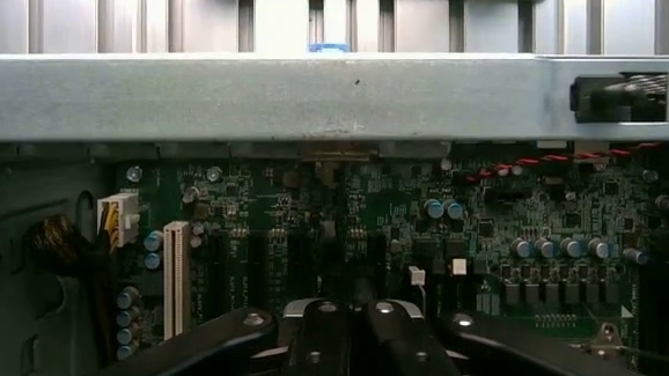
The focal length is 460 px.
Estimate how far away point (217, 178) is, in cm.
23.6
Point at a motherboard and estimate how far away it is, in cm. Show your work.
Pixel: (523, 234)
Endpoints: (117, 255), (645, 242)
Size in pixels = sqrt((645 - 117)^2 + (255 - 242)^2) = 528 px
True size ≈ 27.8 cm
Depth = focal length * true size / size in pixels = 460 * 27.8 / 528 = 24.2 cm
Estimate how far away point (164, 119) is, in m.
0.087
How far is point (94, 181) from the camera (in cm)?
22.8
